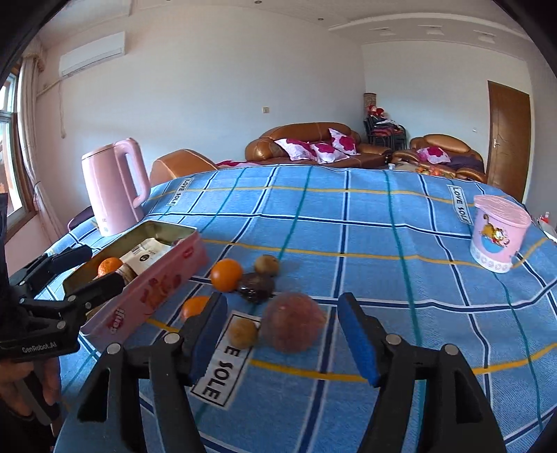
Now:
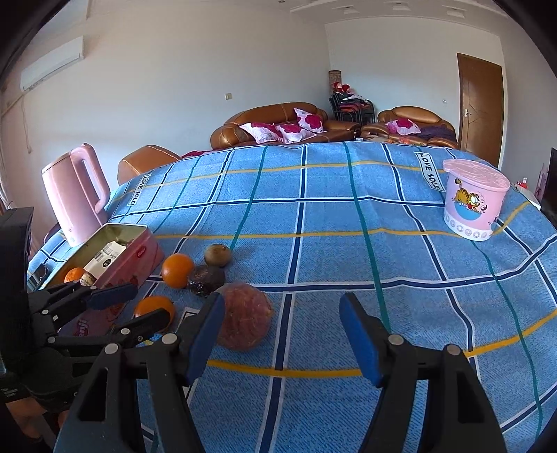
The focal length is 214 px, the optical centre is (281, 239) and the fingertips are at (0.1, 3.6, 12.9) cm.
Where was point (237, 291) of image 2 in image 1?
[297, 298]
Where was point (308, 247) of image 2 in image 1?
[351, 266]
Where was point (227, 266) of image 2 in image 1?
[276, 276]
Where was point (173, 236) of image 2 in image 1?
[218, 241]
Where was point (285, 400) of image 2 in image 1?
[327, 401]
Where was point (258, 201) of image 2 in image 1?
[303, 218]
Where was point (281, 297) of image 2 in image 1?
[327, 309]
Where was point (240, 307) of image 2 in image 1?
[300, 313]
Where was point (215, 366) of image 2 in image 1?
[262, 367]
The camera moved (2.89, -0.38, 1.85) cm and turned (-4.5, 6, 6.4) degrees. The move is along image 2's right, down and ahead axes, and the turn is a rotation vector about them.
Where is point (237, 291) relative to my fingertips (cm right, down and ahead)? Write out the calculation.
Same point in image 1: (297, 298)
Lens distortion: small
With the camera's turn undone = (297, 298) rotated by (4.5, -6, -6.4) degrees = (280, 279)
Parallax in x = 280 - 237 = 43 px
Pixels from centre = 280 - 281 = -1 px
Depth = (focal length * move right - pixels from centre * move ahead) / parallax = (214 * 2.89 - (-1) * 1.85) / 43 = (618.46 - (-1.85)) / 43 = 620.31 / 43 = 14.4 cm
Right of the camera = (x - centre x) * depth / focal length = (237 - 281) * 14.4 / 214 = -3.0 cm
Down from the camera = (y - centre y) * depth / focal length = (291 - 239) * 14.4 / 214 = 3.5 cm
From the fingertips = (right, down, depth) - fingertips = (-3.0, 3.5, 14.4) - (0.1, 3.6, 12.9) = (-3.1, -0.1, 1.5) cm
Would the fingertips close on that exact spot? maybe
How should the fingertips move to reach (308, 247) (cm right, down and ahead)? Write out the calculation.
Same point in image 1: (351, 266)
Lens distortion: too large to triangulate
Depth by eye ~ 22.7 cm
Right of the camera = (x - centre x) * depth / focal length = (308 - 281) * 22.7 / 214 = 2.9 cm
Down from the camera = (y - centre y) * depth / focal length = (247 - 239) * 22.7 / 214 = 0.8 cm
From the fingertips = (right, down, depth) - fingertips = (2.9, 0.8, 22.7) - (0.1, 3.6, 12.9) = (2.8, -2.8, 9.8) cm
Would the fingertips close on that exact spot? no
